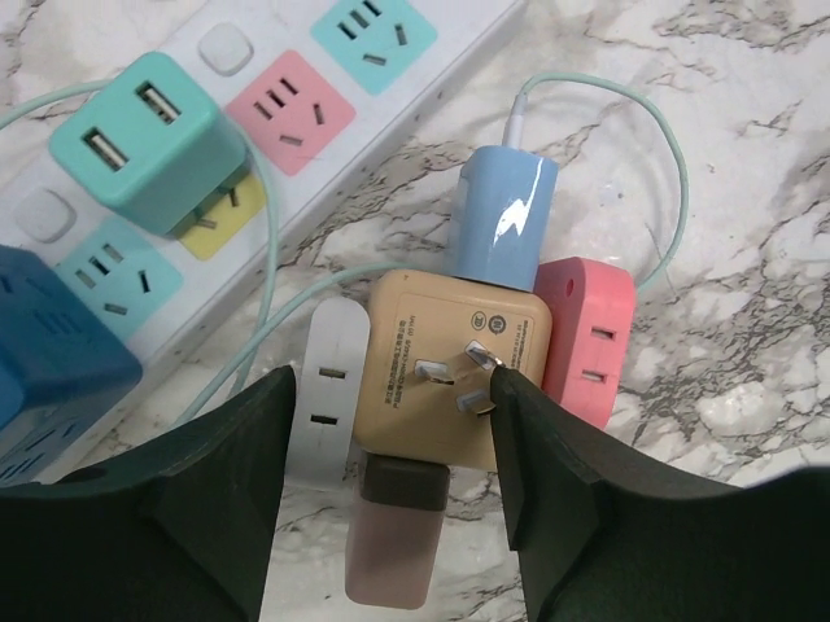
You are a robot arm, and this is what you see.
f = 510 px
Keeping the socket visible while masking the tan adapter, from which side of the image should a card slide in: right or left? right
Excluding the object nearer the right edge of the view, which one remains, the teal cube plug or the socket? the teal cube plug
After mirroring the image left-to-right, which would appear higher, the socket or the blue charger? the socket
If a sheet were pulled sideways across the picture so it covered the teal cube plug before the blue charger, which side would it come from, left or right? left
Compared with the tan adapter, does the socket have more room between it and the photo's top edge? no
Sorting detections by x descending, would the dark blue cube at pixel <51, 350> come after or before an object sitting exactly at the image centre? after
